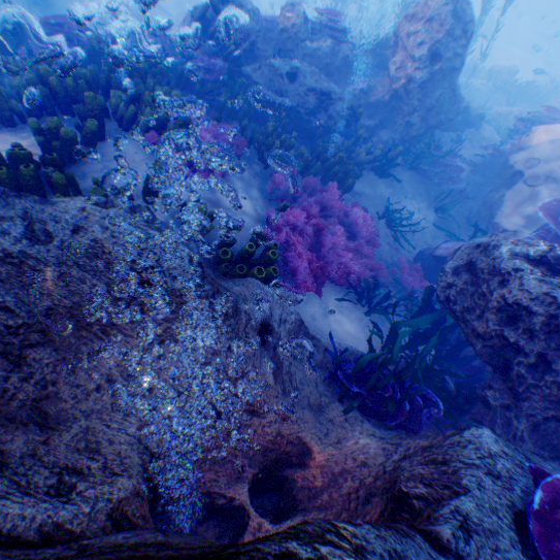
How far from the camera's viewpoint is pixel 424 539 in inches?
71.3

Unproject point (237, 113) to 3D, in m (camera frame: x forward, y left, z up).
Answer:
(7.98, 1.04, 4.07)

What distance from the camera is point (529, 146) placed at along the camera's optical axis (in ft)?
30.4

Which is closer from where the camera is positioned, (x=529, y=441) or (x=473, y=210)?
(x=529, y=441)

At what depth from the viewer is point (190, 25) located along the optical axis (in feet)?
27.5

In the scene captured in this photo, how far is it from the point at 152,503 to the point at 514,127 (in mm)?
15697

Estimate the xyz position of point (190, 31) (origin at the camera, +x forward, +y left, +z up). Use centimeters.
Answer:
(840, 234, 647)

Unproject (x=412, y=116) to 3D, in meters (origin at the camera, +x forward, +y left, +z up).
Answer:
(9.93, -3.97, 4.95)

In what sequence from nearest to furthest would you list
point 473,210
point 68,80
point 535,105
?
point 68,80, point 473,210, point 535,105

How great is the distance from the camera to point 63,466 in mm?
1814

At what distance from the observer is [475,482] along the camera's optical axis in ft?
7.94

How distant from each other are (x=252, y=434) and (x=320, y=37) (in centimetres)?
1162

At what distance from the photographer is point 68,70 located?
5.43m

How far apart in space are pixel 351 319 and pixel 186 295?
4.01 metres

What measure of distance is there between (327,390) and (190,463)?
176cm

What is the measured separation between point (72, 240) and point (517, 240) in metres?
5.04

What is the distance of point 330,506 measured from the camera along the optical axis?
2933 millimetres

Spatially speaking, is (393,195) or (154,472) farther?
(393,195)

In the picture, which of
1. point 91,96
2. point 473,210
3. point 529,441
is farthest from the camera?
point 473,210

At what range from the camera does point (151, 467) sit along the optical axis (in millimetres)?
2079

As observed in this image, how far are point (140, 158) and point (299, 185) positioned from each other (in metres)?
3.06

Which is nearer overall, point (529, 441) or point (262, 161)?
point (529, 441)

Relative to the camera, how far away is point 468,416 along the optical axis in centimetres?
432
